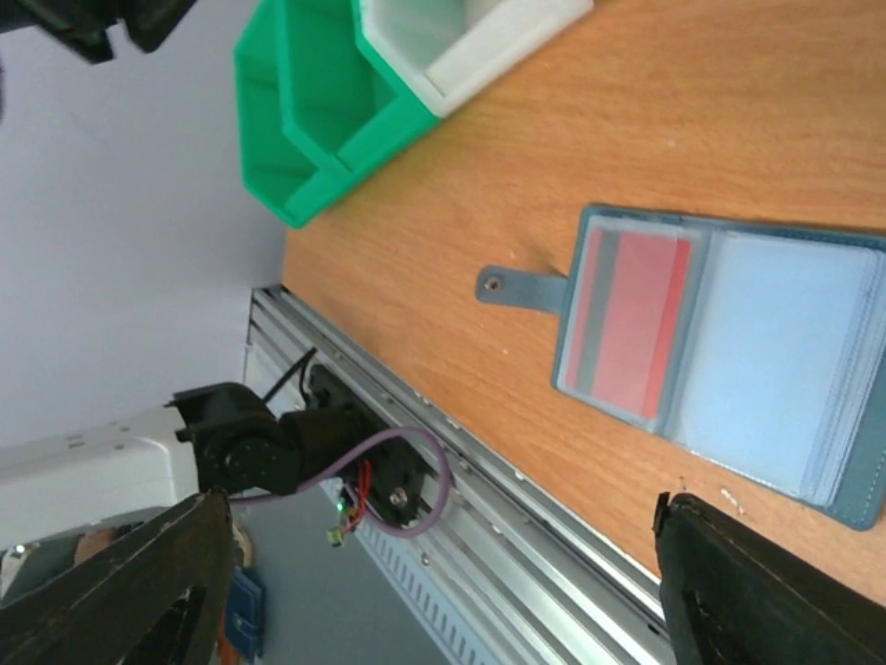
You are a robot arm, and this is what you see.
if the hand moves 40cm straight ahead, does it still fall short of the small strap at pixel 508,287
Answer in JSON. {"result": false}
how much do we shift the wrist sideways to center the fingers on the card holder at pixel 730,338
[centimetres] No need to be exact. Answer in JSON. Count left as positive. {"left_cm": -12}
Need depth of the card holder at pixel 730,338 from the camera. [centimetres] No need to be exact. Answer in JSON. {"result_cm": 22}
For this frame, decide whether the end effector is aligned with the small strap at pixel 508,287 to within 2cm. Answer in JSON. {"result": false}
